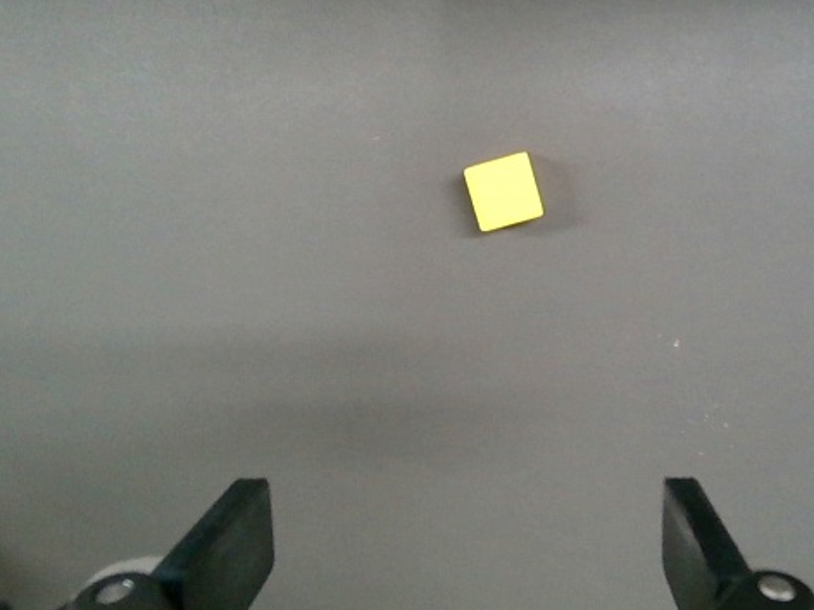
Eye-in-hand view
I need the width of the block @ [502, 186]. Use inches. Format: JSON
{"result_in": 2.0}
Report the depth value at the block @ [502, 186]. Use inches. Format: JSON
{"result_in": 20.1}
